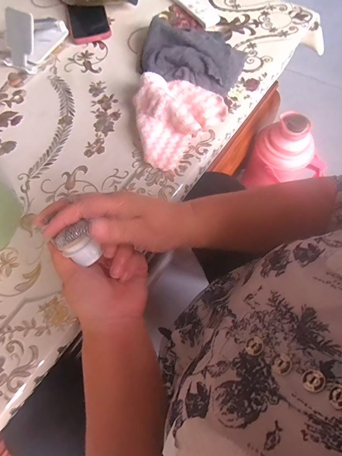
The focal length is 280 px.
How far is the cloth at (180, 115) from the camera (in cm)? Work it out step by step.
Edges: (160, 75), (160, 170)
Physical size ≈ 15.6 cm
Size in the image = 170 - 75 = 95 px
Depth = focal length · physical size / size in the image = 280 · 15.6 / 95 = 46.0 cm
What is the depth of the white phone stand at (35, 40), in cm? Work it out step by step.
Edges: (30, 13), (30, 74)
Physical size ≈ 11.6 cm
Size in the image = 74 - 13 = 61 px
Depth = focal length · physical size / size in the image = 280 · 11.6 / 61 = 53.2 cm
